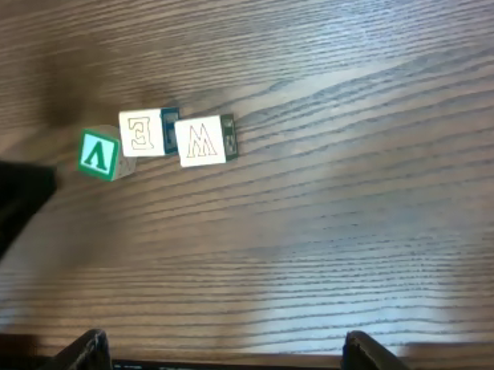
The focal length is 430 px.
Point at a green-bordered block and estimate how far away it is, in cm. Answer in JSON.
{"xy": [104, 163], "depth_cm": 29.4}
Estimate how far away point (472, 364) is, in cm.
27.9
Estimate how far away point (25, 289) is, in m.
0.383
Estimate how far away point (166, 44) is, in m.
0.292
